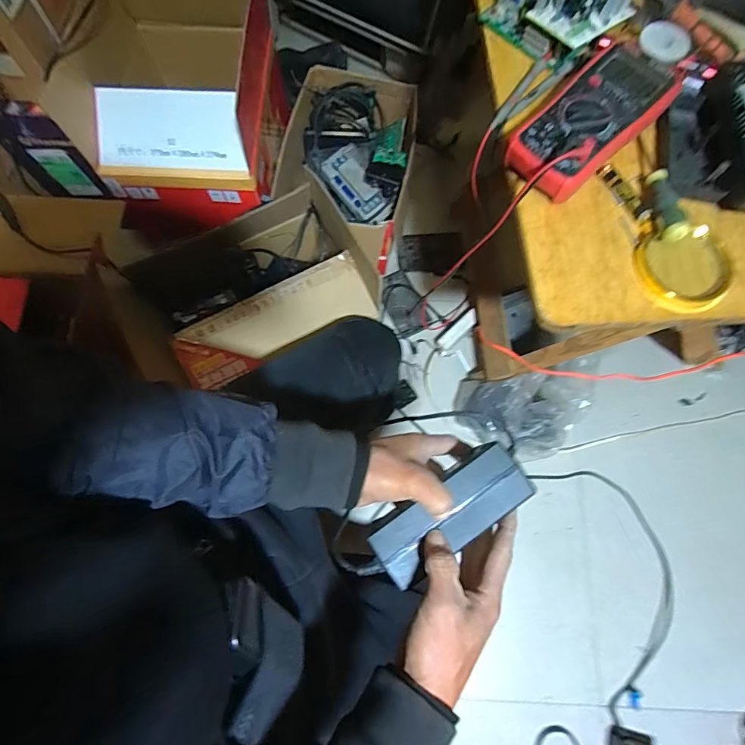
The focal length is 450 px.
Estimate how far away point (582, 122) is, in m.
0.447
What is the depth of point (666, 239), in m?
0.446
